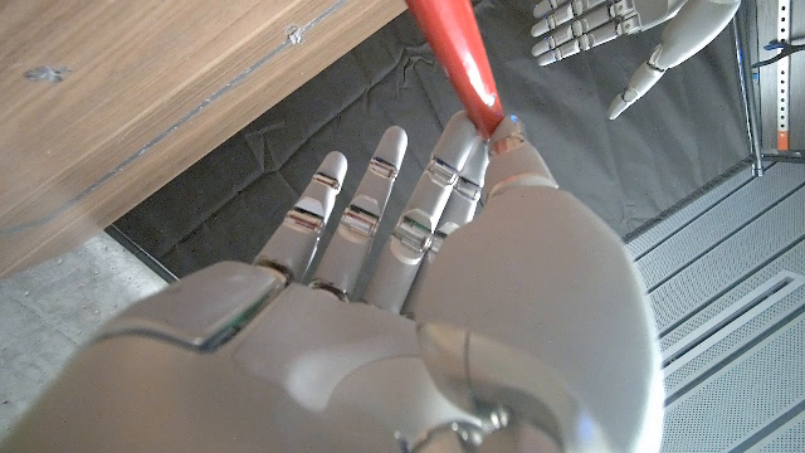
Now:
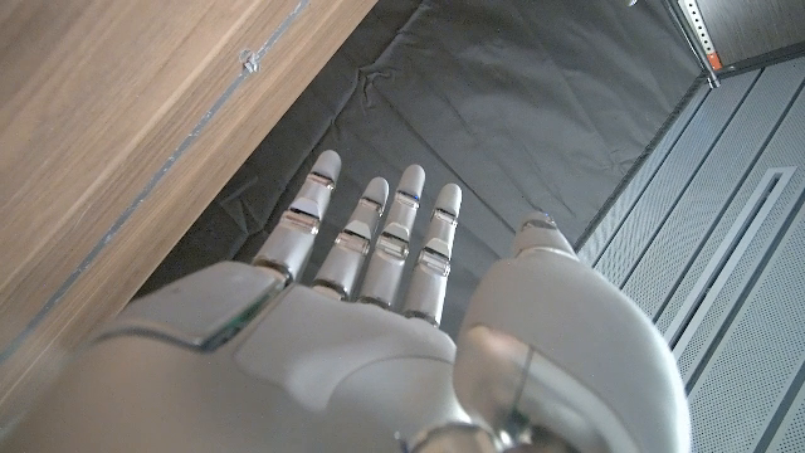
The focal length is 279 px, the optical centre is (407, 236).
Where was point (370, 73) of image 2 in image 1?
[413, 55]
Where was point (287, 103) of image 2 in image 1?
[327, 63]
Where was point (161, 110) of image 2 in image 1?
[206, 67]
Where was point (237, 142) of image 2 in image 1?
[270, 90]
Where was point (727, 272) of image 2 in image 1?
[698, 350]
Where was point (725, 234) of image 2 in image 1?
[712, 316]
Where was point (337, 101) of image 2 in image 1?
[375, 73]
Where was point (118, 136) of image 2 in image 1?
[166, 84]
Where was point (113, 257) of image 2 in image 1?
[143, 165]
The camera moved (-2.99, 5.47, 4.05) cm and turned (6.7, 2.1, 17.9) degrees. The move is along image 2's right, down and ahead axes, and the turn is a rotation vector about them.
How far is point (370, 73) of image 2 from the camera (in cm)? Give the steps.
Match in image 1: (413, 55)
Lens distortion: small, but non-square pixels can throw off triangulation
Depth by eye ~ 64.1 cm
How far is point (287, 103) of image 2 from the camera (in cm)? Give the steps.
Match in image 1: (327, 63)
Lens distortion: small, but non-square pixels can throw off triangulation
Depth by eye ~ 57.0 cm
